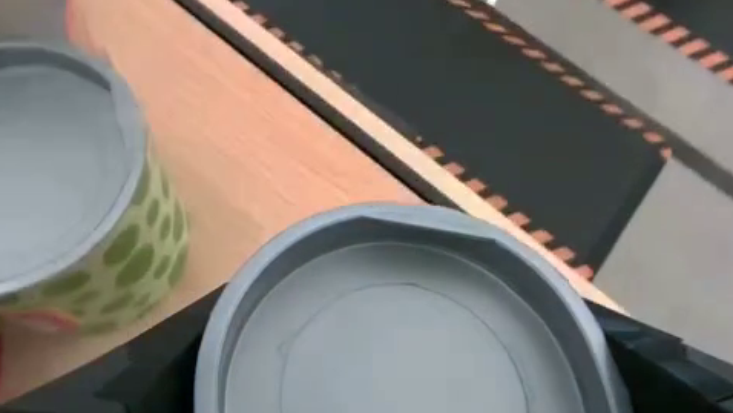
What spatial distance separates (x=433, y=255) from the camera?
0.09 m

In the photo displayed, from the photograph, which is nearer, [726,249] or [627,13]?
[726,249]

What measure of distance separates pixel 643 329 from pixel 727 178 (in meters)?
1.50

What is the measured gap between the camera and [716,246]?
1.22m

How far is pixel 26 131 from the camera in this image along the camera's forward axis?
0.11 m

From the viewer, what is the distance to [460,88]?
1.28m

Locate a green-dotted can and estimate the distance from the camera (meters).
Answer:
[3,174], 0.106 meters

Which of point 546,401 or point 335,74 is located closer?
point 546,401

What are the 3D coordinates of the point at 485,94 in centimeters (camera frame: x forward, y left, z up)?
(128.4, -30.0, 28.4)

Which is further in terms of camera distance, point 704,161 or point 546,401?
point 704,161

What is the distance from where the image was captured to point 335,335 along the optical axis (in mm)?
80

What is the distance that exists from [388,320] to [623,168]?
134.2cm

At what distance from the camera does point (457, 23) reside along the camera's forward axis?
4.458 feet

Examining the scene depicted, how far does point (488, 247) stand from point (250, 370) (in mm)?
43

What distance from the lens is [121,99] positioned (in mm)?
114

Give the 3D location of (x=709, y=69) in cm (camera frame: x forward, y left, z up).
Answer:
(142.6, -95.4, 38.0)

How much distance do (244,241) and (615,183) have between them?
1.26m

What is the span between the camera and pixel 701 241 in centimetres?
121.6
